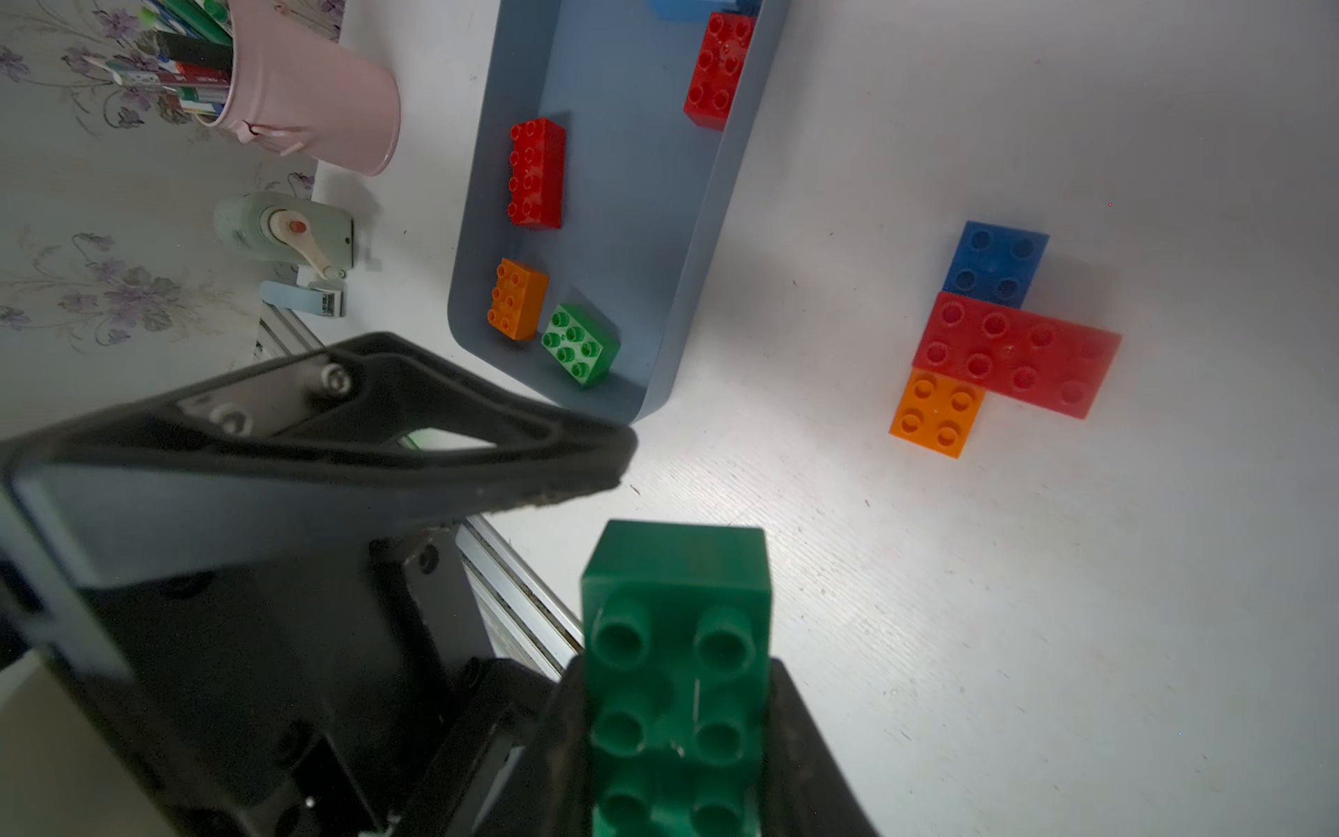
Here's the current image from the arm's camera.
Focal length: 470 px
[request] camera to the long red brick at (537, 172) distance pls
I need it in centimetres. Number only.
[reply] 32.1
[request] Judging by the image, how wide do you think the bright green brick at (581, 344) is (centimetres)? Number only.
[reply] 3.6
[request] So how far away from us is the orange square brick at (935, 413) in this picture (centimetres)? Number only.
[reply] 22.0
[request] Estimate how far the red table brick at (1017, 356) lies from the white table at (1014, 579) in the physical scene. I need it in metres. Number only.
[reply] 0.107
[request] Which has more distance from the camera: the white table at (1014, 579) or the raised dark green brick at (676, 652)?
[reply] white table
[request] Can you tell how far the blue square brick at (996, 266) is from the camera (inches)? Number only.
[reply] 8.0
